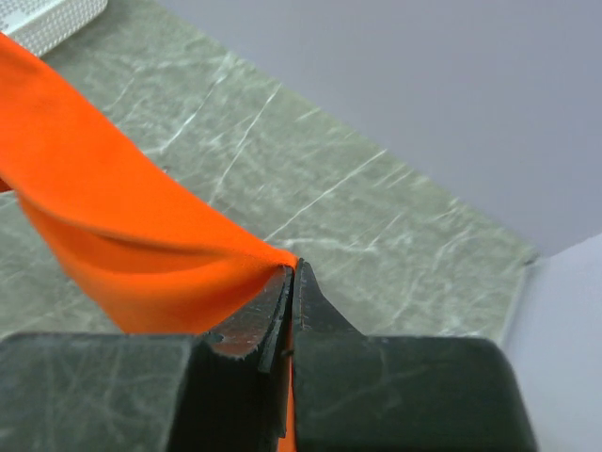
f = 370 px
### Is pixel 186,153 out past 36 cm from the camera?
yes

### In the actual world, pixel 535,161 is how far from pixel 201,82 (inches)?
23.0 in

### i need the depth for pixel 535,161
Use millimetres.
558 mm

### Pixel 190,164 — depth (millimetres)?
610 mm

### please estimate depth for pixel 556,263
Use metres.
0.641 m

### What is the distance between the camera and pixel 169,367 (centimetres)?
3.2 cm

